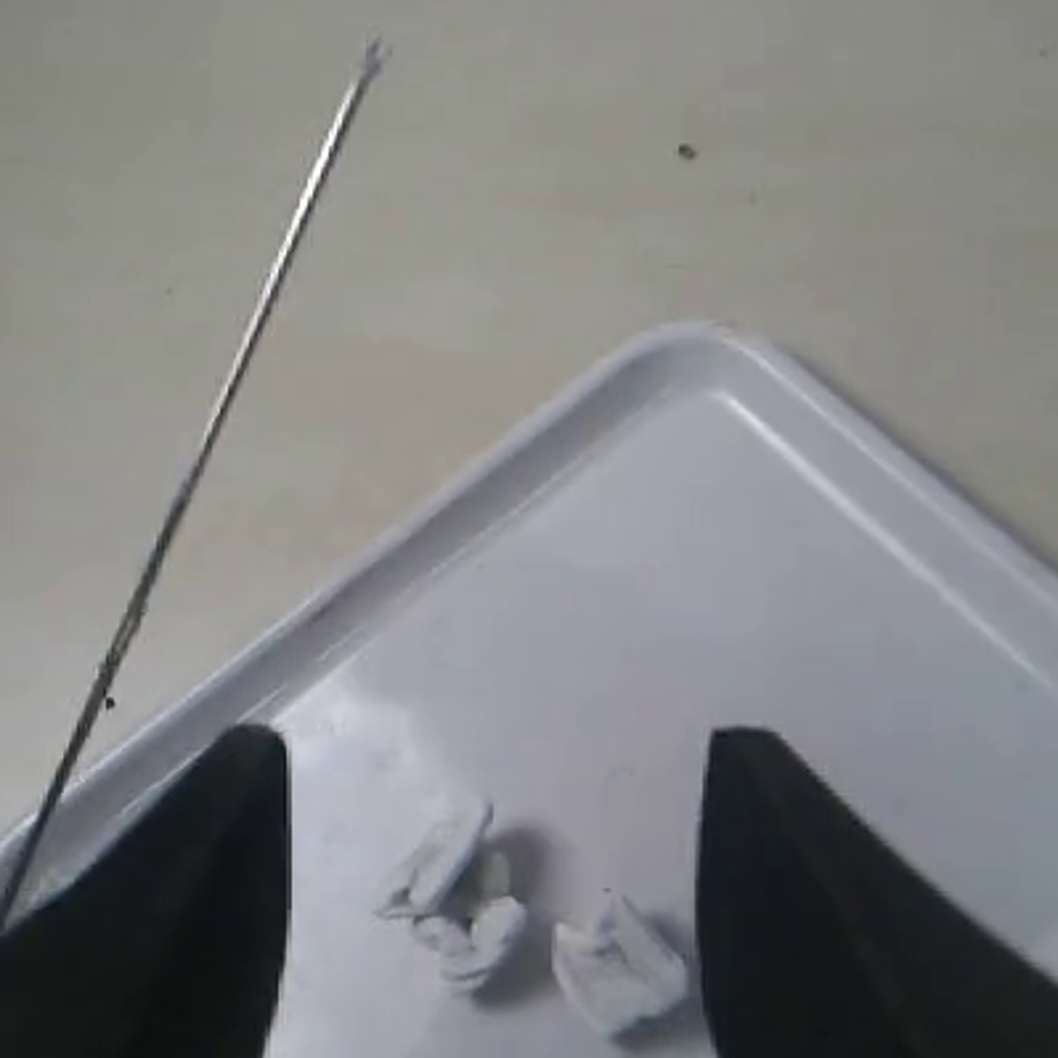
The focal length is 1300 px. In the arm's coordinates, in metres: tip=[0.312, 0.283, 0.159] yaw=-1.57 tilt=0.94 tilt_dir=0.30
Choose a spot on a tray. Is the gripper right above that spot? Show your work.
Tray: at (696, 552)
Spot straight below the gripper: (799, 1045)
Error right in the picture ≈ -0.015 m
Error up in the picture ≈ 0.113 m
Picture right, in the arm's axes = (cos(yaw), sin(yaw)) = (cos(-1.57), sin(-1.57)) = (0.001, -1.000)
Picture up, in the arm's axes = (-sin(yaw), cos(yaw)) = (1.000, 0.001)
Move = error right * picture right + error up * picture up = -0.015 * (0.001, -1.000) + 0.113 * (1.000, 0.001) = (0.113, 0.015) m
Target = tip + move = (0.312, 0.283) + (0.113, 0.015) = (0.425, 0.298) m
Distance to move = sqrt(0.113^2 + 0.015^2) = 0.114 m
Lined up (within 0.02 m)? 0.114 >= 0.02, so no
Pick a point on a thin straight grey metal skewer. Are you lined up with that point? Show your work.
Thin straight grey metal skewer: at (377, 49)
Spot straight below the gripper: (799, 1045)
Error right in the picture ≈ -0.122 m
Error up in the picture ≈ 0.339 m
Picture right, in the arm's axes = (cos(yaw), sin(yaw)) = (cos(-1.57), sin(-1.57)) = (0.001, -1.000)
Picture up, in the arm's axes = (-sin(yaw), cos(yaw)) = (1.000, 0.001)
Move = error right * picture right + error up * picture up = -0.122 * (0.001, -1.000) + 0.339 * (1.000, 0.001) = (0.339, 0.122) m
Target = tip + move = (0.312, 0.283) + (0.339, 0.122) = (0.651, 0.405) m
Distance to move = sqrt(0.339^2 + 0.122^2) = 0.360 m
Lined up (within 0.02 m)? 0.360 >= 0.02, so no
